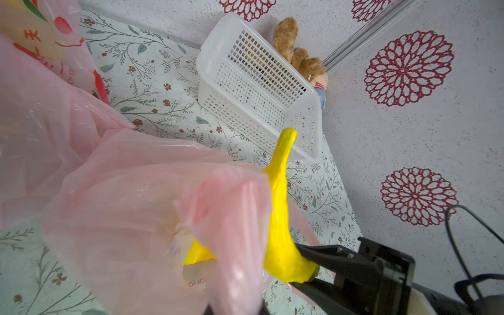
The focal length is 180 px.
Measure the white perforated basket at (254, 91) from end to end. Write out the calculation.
True span ≈ 34.8 cm
Endpoints: (201, 45), (320, 142)
Span in pixels = √((320 − 201)² + (142 − 45)²) = 154 px
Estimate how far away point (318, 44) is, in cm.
64.5
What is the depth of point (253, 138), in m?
0.441
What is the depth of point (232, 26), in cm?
44.4
